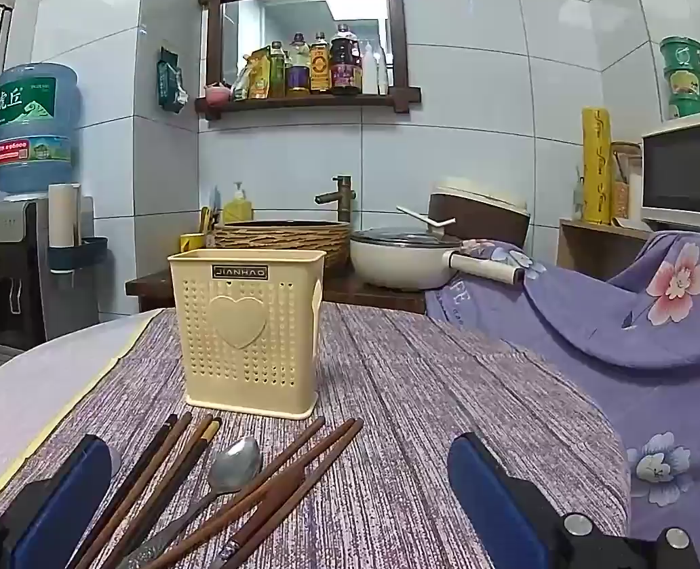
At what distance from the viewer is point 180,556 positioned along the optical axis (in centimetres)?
19.8

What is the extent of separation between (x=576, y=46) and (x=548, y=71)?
182mm

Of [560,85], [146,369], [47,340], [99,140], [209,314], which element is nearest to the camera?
[209,314]

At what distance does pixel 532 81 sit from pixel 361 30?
2.016 ft

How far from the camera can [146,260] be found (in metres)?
1.14

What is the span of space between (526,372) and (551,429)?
0.15 m

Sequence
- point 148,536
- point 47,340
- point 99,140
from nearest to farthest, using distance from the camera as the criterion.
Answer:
1. point 148,536
2. point 47,340
3. point 99,140

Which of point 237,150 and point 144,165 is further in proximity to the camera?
point 237,150

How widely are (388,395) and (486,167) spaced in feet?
3.59

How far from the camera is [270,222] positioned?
1.30m

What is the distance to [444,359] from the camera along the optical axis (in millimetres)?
561

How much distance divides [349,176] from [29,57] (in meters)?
1.25

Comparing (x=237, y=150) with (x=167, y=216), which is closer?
(x=167, y=216)

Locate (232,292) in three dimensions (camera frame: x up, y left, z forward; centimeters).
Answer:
(-0.7, 10.5, 36.7)

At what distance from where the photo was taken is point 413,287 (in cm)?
98.3

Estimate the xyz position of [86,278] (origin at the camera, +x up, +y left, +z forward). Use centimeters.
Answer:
(3.0, 77.3, 106.1)

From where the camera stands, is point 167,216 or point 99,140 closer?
point 99,140

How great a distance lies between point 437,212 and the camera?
1159mm

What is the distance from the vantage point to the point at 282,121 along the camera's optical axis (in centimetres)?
136.7

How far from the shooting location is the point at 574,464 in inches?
12.13

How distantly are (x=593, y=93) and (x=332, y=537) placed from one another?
1578 mm

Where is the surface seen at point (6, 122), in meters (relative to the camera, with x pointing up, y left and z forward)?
(0.480, 0.908, 0.793)

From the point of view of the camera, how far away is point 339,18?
1281mm
